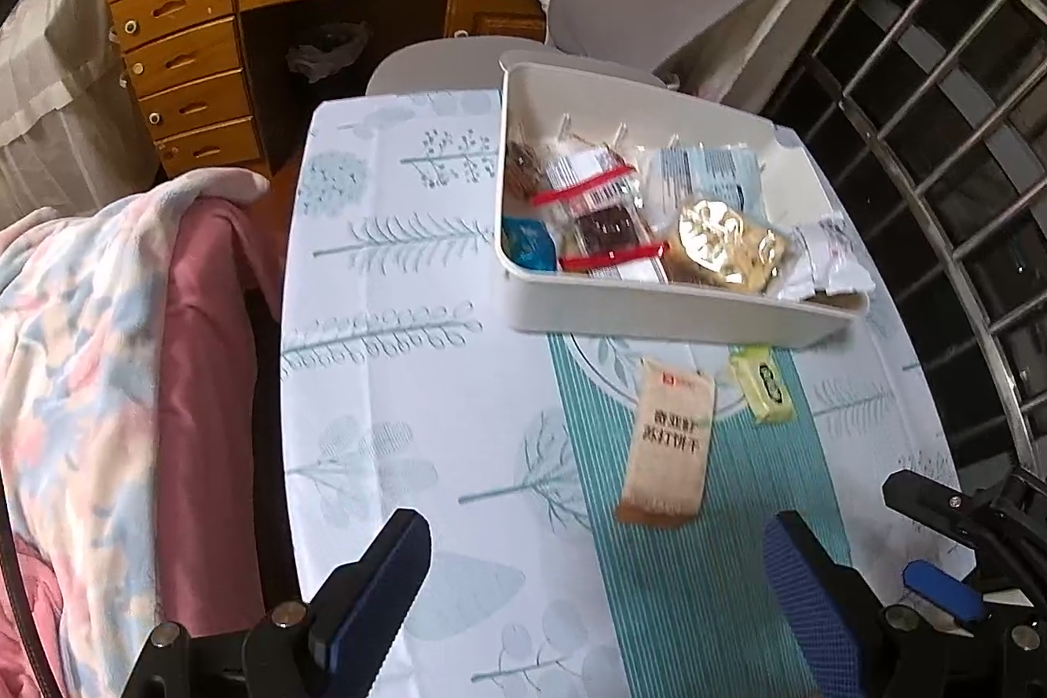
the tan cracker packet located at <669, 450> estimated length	0.12 meters
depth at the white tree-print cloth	0.34 meters
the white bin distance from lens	0.34 meters
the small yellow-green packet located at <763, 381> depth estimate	0.38 meters
